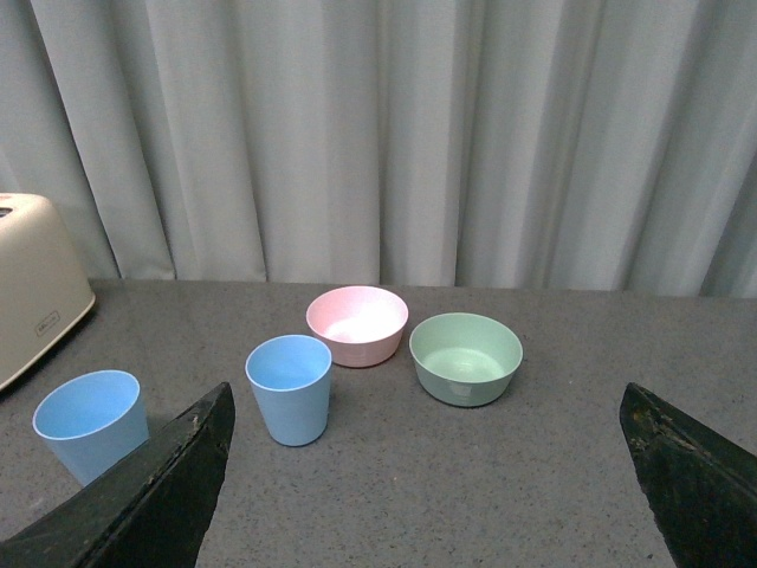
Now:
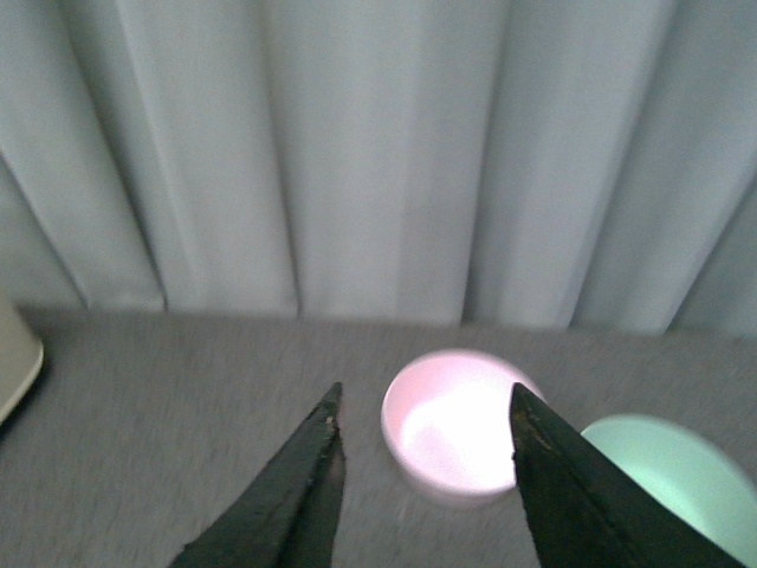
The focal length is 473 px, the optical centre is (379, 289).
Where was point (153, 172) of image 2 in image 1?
[172, 179]
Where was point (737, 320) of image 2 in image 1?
[573, 280]
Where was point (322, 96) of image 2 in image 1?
[274, 130]
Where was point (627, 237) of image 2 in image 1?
[483, 219]
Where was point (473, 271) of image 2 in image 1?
[385, 247]
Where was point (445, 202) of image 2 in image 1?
[354, 194]
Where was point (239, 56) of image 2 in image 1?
[225, 107]
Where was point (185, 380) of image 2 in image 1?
[186, 314]
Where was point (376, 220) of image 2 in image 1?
[312, 208]
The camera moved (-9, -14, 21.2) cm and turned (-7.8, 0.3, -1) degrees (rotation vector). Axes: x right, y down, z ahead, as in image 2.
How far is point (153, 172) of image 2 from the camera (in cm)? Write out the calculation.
In image 1: (172, 179)
Lens distortion: small
Corrected for the turn = (172, 179) rotated by (7.8, -0.3, 1) degrees = (163, 104)
Shift in y = 104 - 172 = -68 px
Pixels from centre = 104 - 289 = -185 px
Depth = (focal length × move down - pixels from centre × move ahead) / shift = (473 × (-14) - (-185) × 21.2) / (-68) = (-6622 - (-3922)) / (-68) = -2700 / (-68) = 39.7 cm
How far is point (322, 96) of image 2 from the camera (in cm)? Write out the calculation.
In image 1: (274, 130)
Lens distortion: small
Corrected for the turn = (274, 130) rotated by (7.8, -0.3, 1) degrees = (269, 52)
Shift in x = 269 - 322 = -53 px
Pixels from centre = 269 - 379 = -110 px
Depth = (focal length × move right - pixels from centre × move ahead) / shift = (473 × (-9) - (-110) × 21.2) / (-53) = (-4257 - (-2332)) / (-53) = -1925 / (-53) = 36.3 cm
